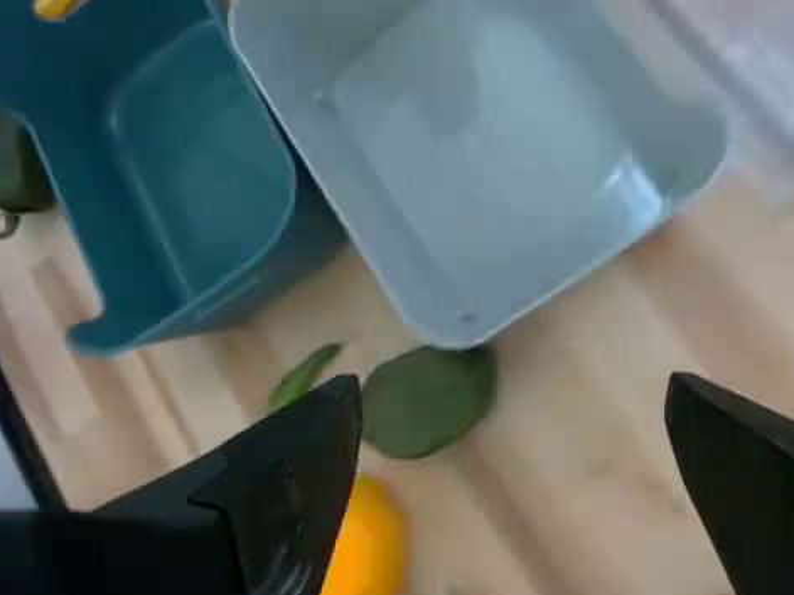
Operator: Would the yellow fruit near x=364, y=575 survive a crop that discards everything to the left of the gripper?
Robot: no
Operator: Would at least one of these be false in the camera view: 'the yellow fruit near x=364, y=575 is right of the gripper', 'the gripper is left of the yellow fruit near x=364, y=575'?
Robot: yes
